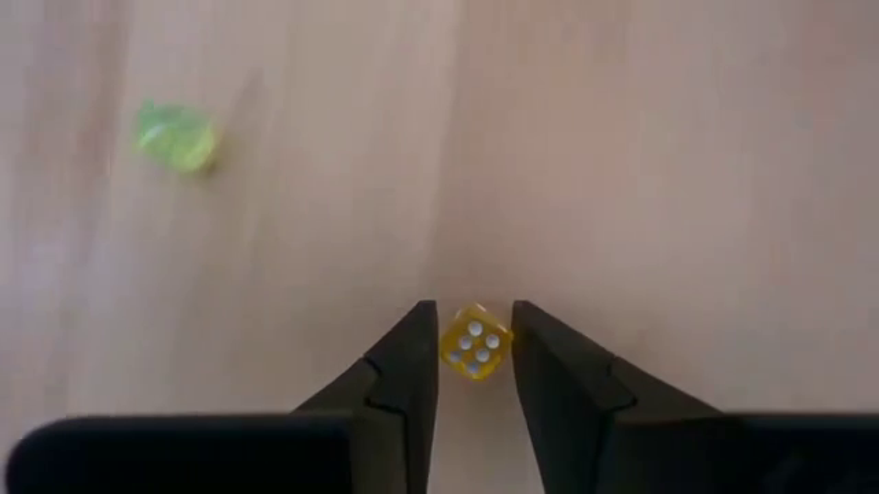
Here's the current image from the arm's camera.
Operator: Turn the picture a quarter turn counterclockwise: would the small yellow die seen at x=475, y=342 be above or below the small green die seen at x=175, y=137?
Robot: Above
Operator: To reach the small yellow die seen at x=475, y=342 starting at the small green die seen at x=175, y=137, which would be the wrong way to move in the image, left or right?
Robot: Left
